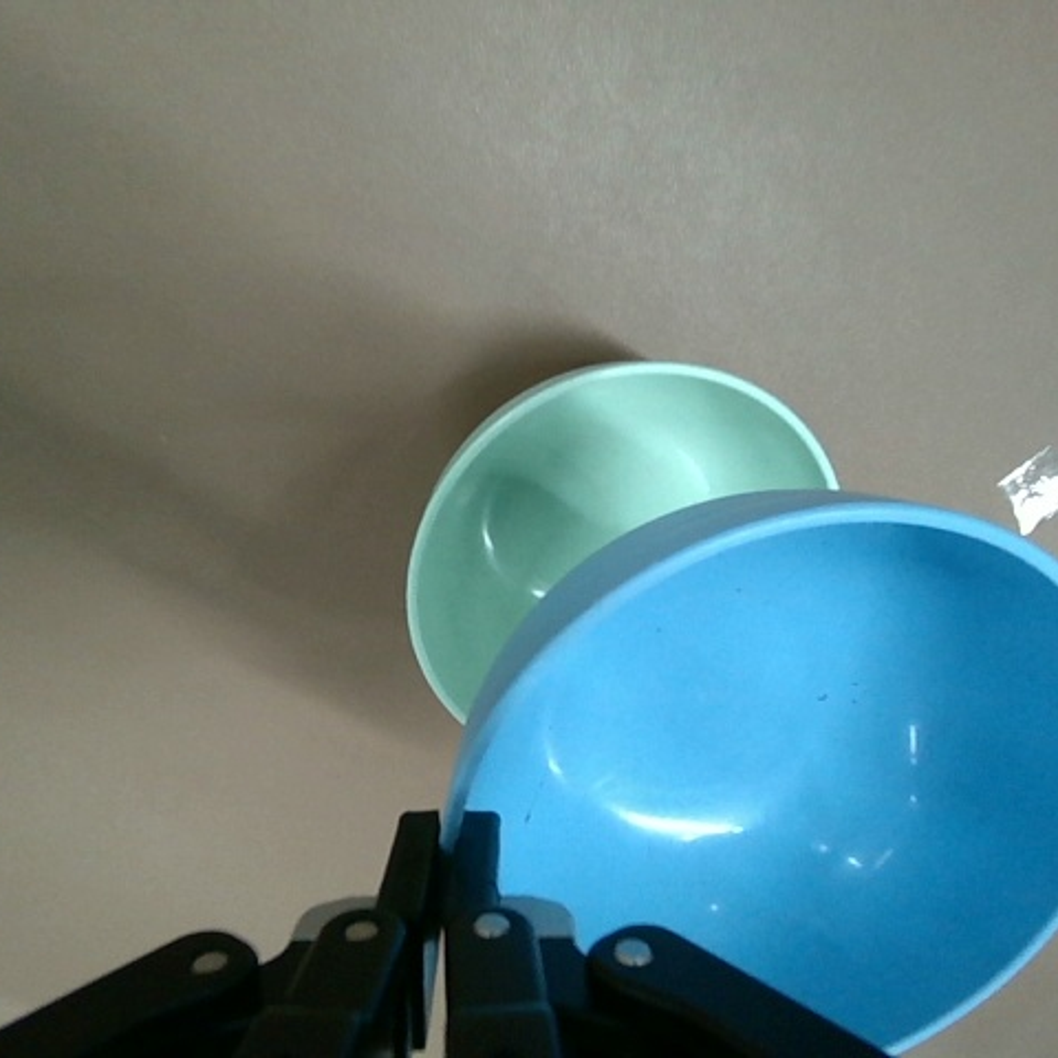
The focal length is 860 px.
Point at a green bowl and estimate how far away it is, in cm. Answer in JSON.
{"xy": [611, 446], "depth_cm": 27.8}
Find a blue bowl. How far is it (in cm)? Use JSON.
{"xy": [812, 732], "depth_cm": 20.1}
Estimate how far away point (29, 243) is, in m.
0.238
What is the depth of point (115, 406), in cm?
26.0
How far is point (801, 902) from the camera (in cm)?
19.9
